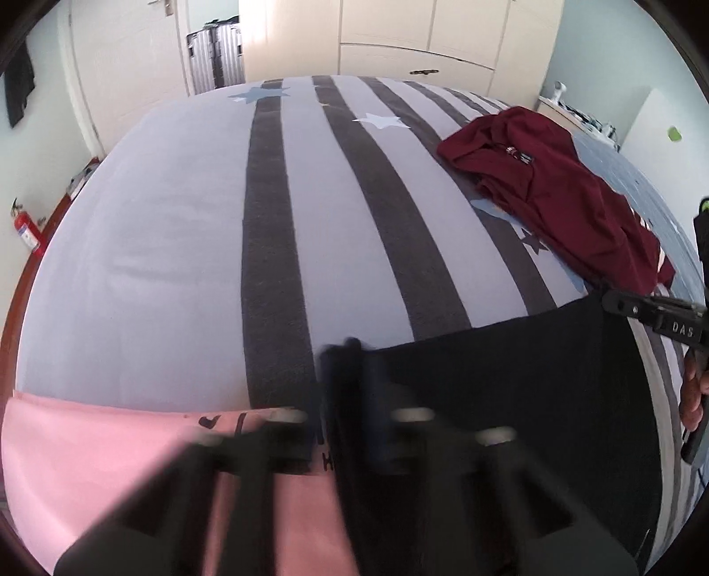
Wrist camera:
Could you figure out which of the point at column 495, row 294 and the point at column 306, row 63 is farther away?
The point at column 306, row 63.
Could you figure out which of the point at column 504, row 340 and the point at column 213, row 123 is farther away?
The point at column 213, row 123.
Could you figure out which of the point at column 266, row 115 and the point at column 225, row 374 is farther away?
The point at column 266, row 115.
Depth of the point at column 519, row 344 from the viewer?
~148 millimeters.
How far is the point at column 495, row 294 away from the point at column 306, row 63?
~1120 millimeters.
